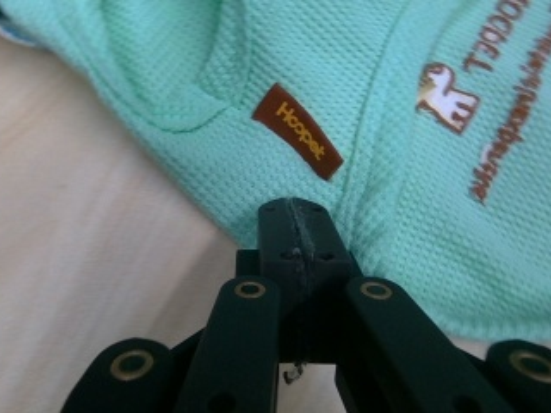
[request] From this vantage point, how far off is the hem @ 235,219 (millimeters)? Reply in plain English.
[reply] 93 mm.
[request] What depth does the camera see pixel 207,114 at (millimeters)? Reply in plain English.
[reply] It's about 97 mm away.
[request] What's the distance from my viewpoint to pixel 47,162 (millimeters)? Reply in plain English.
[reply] 113 mm.
